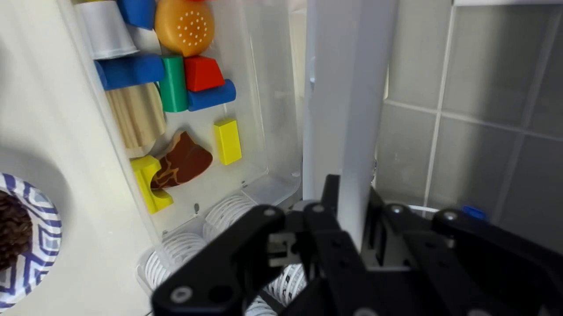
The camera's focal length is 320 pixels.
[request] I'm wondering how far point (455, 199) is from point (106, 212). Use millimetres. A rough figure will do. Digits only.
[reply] 520
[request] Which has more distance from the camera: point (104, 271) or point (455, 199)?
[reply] point (455, 199)
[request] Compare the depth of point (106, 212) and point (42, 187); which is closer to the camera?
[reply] point (42, 187)
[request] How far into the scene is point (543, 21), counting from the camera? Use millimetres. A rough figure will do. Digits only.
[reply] 358
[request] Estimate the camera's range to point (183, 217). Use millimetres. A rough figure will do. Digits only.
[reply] 455
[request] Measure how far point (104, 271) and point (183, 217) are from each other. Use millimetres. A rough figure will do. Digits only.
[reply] 114
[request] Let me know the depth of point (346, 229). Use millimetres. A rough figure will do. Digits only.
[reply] 153
